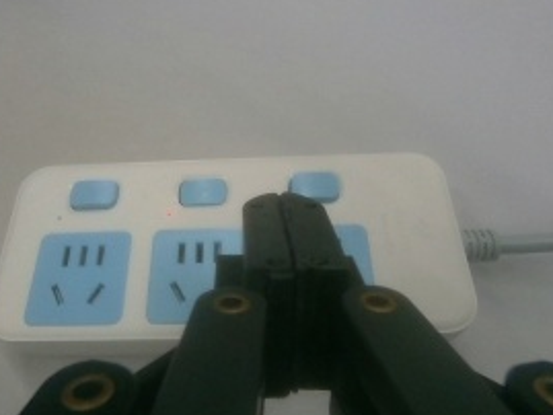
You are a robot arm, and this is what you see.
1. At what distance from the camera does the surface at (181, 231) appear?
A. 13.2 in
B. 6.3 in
B
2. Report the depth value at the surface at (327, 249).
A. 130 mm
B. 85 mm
B
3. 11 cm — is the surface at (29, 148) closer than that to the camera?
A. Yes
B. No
B
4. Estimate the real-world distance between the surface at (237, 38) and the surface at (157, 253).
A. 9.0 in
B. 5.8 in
B
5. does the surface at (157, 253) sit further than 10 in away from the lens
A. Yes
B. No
B
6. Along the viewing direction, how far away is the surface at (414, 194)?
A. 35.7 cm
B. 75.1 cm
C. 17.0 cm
C
